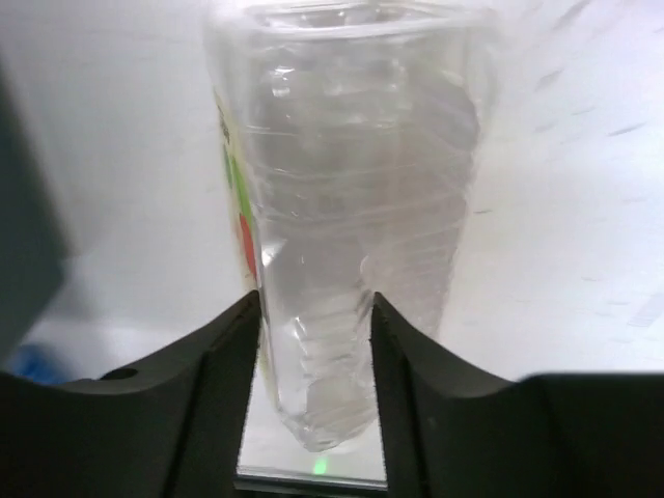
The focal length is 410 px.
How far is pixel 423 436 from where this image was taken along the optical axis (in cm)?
6.1

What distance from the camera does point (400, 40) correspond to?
161 mm

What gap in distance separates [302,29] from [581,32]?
0.112 metres

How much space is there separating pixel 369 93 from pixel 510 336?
0.187 m

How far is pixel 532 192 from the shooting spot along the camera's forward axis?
20.4 cm

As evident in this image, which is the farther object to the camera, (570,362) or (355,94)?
(570,362)

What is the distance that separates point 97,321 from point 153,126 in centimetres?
16.1

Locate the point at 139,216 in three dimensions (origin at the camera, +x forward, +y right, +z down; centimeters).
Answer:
(22.6, -10.8, -2.2)

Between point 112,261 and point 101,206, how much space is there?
4.0cm

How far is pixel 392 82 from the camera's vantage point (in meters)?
0.169

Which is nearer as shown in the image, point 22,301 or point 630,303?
point 22,301

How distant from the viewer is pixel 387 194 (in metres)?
0.197

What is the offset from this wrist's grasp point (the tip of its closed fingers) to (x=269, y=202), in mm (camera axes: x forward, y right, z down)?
(51, -25, -42)

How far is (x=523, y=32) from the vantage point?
161 mm

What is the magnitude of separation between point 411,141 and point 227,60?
87 mm

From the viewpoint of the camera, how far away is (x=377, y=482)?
16.21 inches

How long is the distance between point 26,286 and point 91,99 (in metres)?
0.104

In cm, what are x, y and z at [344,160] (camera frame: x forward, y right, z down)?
(18.6, 0.6, -4.3)

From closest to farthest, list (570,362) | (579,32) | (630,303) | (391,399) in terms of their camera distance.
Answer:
(391,399), (579,32), (630,303), (570,362)

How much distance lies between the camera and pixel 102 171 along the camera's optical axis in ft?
0.689

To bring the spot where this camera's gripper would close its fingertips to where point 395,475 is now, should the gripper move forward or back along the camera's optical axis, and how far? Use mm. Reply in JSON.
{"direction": "back", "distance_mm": 62}

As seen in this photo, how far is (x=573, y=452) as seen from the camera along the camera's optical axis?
3.0 cm

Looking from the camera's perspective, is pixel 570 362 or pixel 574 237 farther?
pixel 570 362

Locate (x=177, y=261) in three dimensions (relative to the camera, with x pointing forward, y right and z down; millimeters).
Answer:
(245, -93, 4)

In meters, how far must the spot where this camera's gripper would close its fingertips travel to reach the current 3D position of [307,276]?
0.070

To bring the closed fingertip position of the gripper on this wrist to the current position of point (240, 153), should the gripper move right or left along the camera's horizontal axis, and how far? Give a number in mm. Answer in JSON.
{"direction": "left", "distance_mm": 37}

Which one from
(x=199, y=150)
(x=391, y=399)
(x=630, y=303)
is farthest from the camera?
(x=630, y=303)
